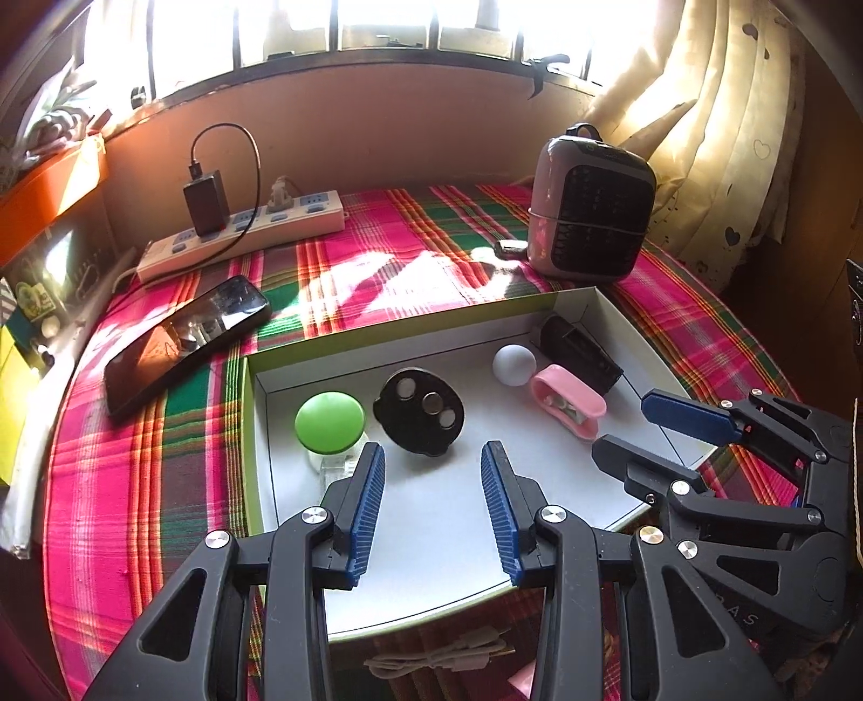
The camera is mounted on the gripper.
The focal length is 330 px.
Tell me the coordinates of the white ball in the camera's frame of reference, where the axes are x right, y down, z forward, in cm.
(4.7, 0.0, 18.8)

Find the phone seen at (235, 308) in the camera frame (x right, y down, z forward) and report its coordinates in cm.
(-15.3, -4.6, 22.4)

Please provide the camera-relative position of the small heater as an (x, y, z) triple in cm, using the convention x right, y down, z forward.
(13.0, -14.0, 21.5)

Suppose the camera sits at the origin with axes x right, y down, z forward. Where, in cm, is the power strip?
(-12.3, -15.8, 30.6)

